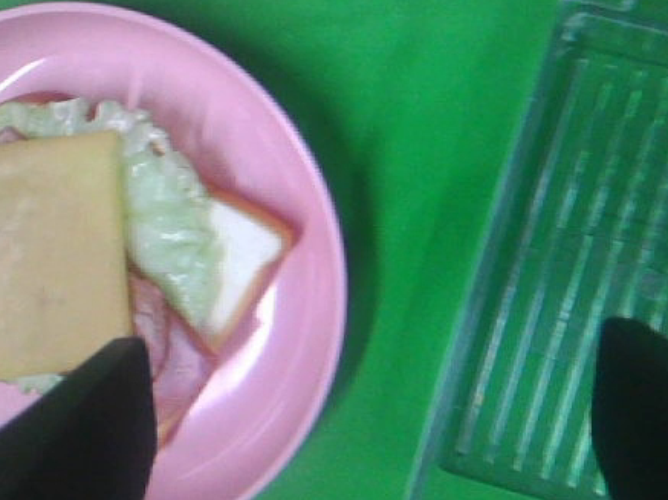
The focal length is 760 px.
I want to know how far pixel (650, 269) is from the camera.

About 28.7 cm from the camera.

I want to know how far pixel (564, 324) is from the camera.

About 29.5 cm from the camera.

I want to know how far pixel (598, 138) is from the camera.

About 28.3 cm from the camera.

